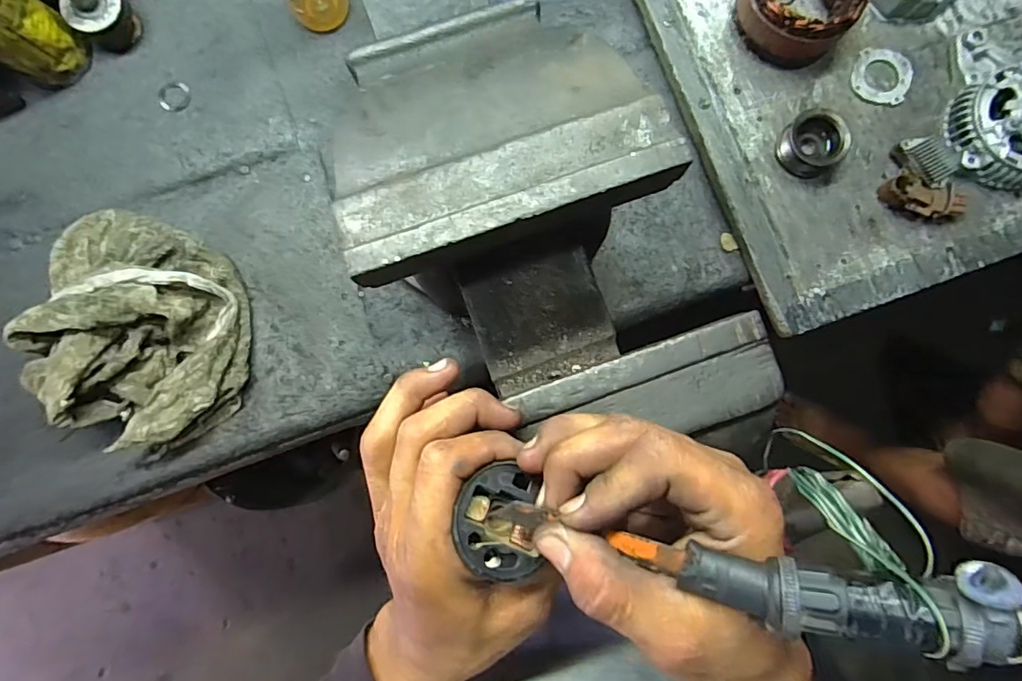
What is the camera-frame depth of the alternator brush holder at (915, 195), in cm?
52.4
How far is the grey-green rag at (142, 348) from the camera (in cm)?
50.2
